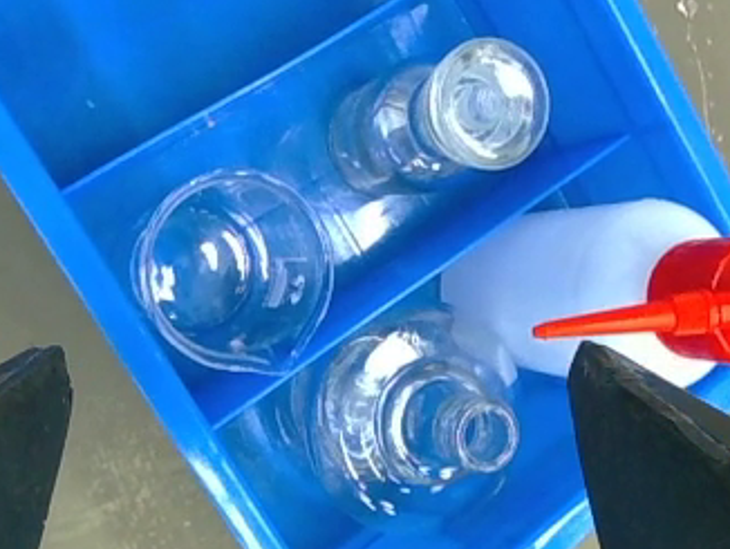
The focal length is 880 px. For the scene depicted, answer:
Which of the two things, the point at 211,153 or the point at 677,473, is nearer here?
the point at 677,473

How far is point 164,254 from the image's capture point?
0.252 meters

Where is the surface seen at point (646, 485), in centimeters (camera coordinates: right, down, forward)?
(3.7, 2.7, 11.7)

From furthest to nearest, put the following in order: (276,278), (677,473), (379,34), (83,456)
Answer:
(379,34) → (83,456) → (276,278) → (677,473)

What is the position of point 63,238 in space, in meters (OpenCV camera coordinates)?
(-0.079, -0.009, 0.223)

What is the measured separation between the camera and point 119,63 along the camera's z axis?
12.12 inches

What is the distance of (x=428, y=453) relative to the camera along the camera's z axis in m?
0.274

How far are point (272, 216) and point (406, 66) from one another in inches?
2.85

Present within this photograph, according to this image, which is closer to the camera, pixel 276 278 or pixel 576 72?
pixel 276 278

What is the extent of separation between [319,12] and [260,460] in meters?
0.171

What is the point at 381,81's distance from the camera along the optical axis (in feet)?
0.969

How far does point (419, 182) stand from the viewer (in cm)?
29.8

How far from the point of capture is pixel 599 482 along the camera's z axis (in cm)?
13.7

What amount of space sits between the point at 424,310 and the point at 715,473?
0.205m

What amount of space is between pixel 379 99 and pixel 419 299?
8.6 centimetres

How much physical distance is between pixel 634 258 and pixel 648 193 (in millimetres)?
71

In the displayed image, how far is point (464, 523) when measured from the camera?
0.986 feet

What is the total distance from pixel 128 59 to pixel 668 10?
24.1cm

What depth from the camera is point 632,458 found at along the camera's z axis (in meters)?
0.122

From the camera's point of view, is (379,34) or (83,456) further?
(379,34)

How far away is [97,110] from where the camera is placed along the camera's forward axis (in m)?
0.305

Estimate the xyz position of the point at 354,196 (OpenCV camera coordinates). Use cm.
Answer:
(-0.4, -3.0, 34.0)

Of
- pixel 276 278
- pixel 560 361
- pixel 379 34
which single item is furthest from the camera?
pixel 379 34
